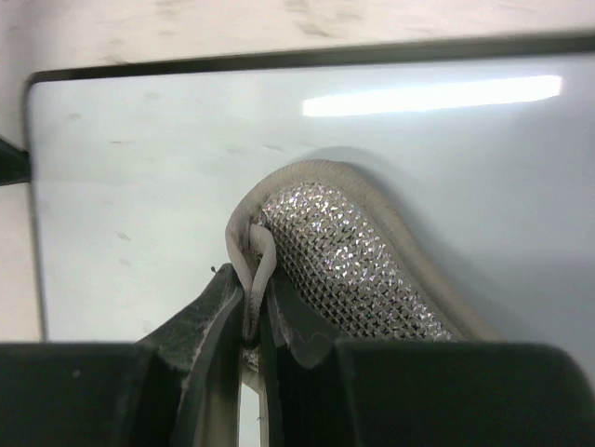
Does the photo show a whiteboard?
yes

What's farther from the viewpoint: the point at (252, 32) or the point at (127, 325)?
the point at (127, 325)

